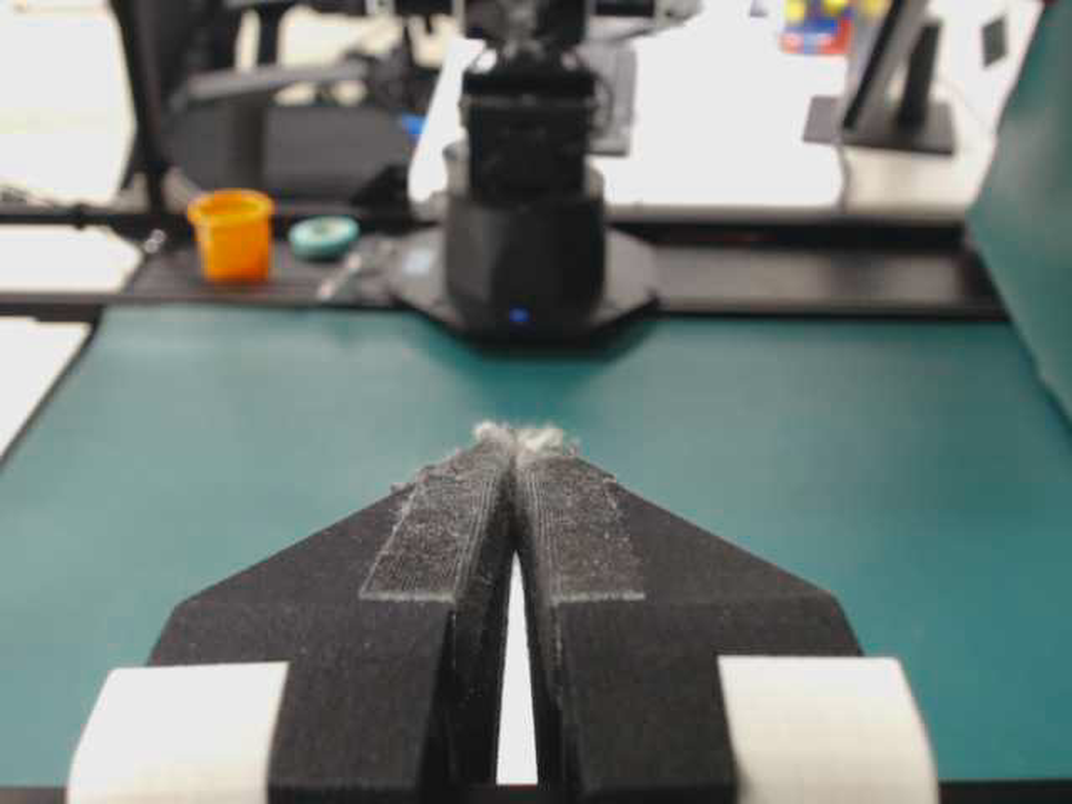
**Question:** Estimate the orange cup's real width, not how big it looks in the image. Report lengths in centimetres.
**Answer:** 5.6

